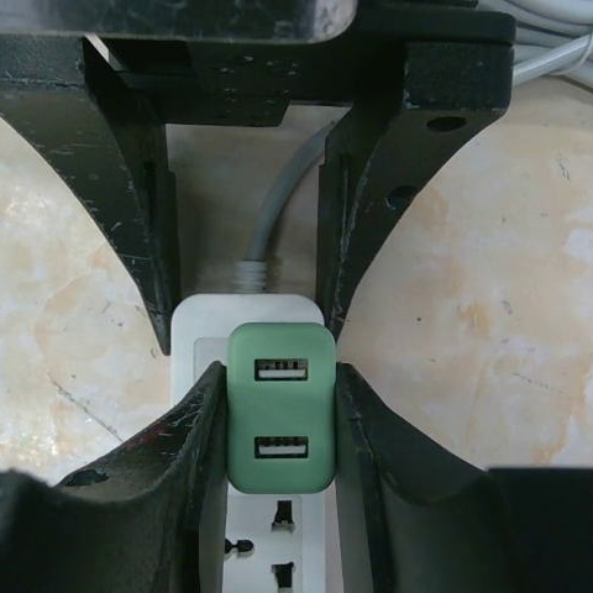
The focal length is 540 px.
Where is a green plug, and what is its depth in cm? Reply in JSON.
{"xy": [278, 352], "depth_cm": 12.5}
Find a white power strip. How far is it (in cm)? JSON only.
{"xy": [209, 315], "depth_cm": 16.9}
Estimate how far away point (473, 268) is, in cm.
21.1
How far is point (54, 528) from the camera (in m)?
0.040
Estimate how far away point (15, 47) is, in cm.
9.0
